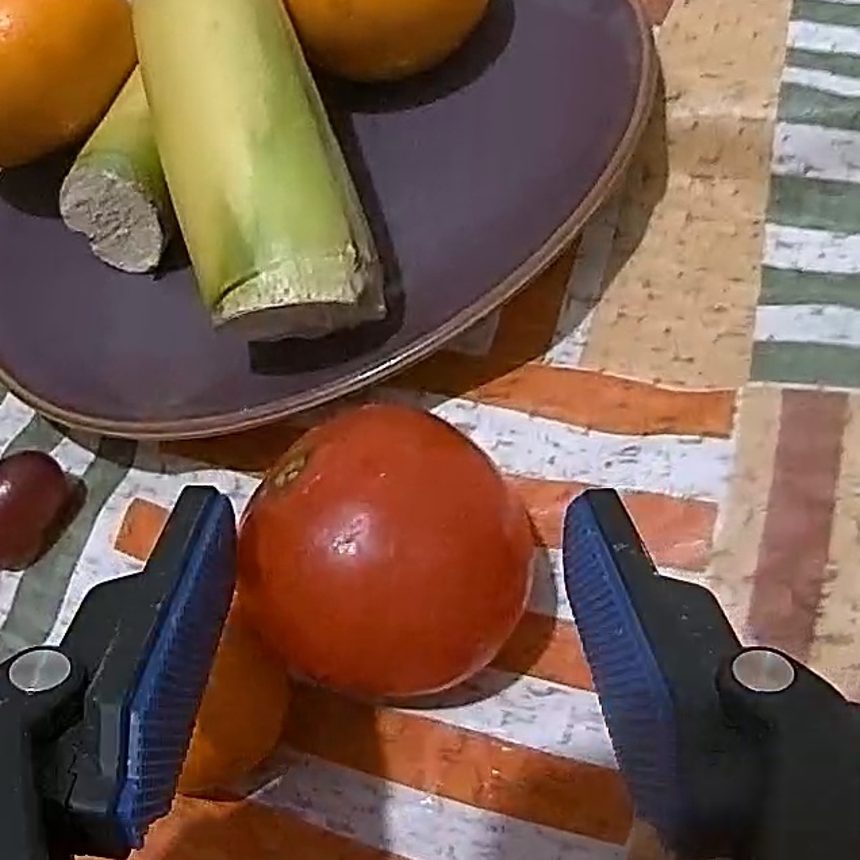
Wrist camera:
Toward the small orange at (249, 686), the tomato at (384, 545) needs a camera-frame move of 0.8 in left, 1.0 in down and 0.2 in forward.
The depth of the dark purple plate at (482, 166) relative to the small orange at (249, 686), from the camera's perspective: farther.
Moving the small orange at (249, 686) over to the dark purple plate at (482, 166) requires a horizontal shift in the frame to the right.
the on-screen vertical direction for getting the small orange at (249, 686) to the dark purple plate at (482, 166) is up
